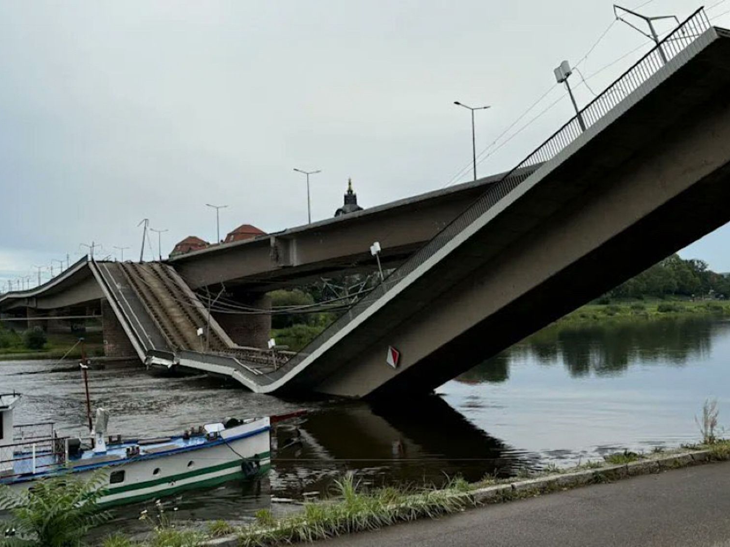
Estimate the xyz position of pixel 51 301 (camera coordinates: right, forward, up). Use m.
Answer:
(-27.21, 60.12, -2.41)

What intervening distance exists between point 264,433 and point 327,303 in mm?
15473

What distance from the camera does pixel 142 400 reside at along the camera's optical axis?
1073 inches

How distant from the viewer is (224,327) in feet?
169

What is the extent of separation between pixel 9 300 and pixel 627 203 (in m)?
69.5

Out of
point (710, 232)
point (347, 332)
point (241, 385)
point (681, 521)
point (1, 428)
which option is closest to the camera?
point (681, 521)

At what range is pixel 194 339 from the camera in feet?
127

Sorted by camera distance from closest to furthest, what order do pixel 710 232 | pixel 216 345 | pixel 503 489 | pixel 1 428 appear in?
pixel 503 489
pixel 1 428
pixel 710 232
pixel 216 345

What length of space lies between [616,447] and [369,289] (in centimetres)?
953

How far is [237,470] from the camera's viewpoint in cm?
1544

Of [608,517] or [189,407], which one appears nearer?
[608,517]

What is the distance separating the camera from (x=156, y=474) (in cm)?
1437

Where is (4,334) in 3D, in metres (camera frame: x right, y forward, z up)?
(-31.62, 60.88, -5.34)

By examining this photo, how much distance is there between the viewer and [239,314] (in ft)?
173

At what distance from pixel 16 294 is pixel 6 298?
470cm

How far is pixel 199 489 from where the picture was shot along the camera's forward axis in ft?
49.0

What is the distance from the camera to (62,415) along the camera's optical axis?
78.7ft

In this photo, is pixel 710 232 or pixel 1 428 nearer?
pixel 1 428

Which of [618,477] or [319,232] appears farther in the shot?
[319,232]

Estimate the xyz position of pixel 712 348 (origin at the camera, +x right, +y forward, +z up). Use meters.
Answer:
(21.67, 42.57, -4.71)

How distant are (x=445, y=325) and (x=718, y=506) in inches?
557

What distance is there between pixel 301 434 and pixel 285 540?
12791 mm

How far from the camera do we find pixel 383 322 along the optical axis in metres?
22.6
